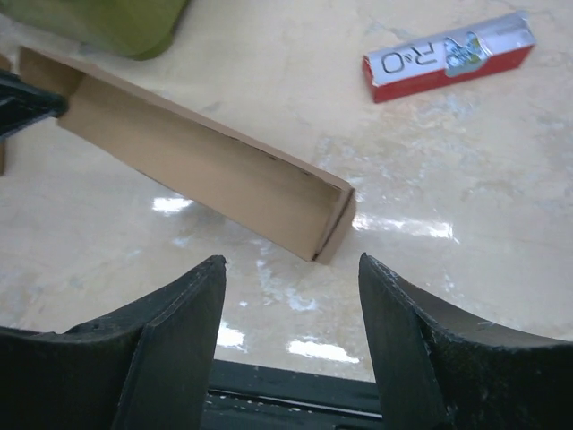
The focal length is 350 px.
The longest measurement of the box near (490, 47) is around 189 millimeters.
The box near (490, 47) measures 60 millimeters across.
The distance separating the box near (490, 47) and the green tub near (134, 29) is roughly 433 millimeters.
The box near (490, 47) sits 402 millimeters from the camera.
